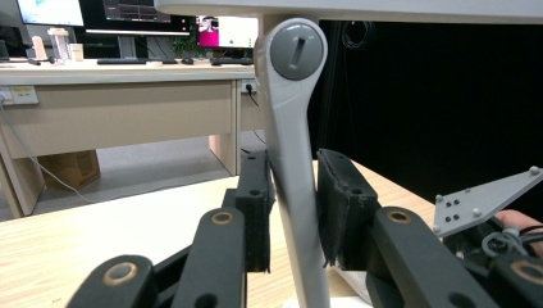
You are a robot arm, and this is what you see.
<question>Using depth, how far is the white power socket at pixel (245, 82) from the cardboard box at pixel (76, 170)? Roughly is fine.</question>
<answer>1146 mm.</answer>
